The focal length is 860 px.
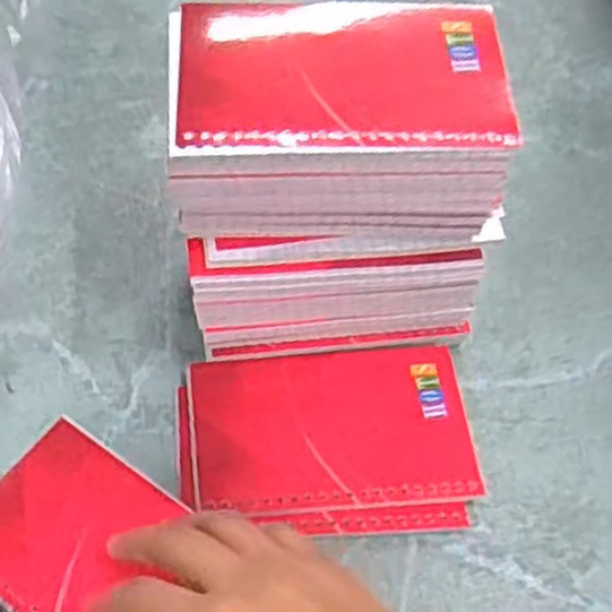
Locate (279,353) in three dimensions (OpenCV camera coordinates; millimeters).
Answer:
(-13, 24, 429)

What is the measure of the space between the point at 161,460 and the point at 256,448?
0.150 feet

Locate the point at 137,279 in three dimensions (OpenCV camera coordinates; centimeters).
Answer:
(-9.2, -1.4, 46.4)

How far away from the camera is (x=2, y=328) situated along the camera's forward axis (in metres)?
0.44

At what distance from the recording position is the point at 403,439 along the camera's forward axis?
0.41 m

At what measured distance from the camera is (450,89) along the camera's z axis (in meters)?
0.35

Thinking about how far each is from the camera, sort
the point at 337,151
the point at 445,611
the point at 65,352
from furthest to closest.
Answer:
the point at 65,352
the point at 445,611
the point at 337,151

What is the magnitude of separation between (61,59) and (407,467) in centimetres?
34.9

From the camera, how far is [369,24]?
0.37m

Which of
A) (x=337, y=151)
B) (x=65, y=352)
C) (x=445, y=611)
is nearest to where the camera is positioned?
(x=337, y=151)

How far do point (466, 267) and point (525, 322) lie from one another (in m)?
0.09

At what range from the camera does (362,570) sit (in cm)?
38.5

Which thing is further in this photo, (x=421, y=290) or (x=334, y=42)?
(x=421, y=290)

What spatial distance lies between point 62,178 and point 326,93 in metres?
0.22

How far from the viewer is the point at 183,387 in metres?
0.42

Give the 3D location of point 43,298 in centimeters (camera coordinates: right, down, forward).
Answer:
(-14.1, -0.4, 45.2)

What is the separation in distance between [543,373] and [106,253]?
0.790ft

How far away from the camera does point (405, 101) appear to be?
347 millimetres

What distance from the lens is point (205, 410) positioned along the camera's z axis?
41.0 centimetres

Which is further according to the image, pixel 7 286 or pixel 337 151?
pixel 7 286

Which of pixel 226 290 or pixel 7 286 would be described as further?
pixel 7 286

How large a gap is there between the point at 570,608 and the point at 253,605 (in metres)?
0.17

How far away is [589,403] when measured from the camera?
444 mm
